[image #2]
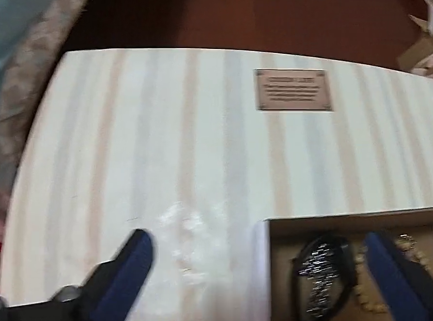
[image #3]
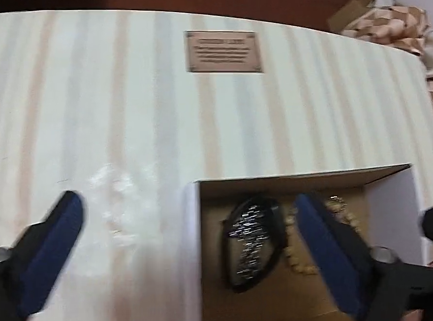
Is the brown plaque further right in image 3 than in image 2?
no
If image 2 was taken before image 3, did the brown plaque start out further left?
no
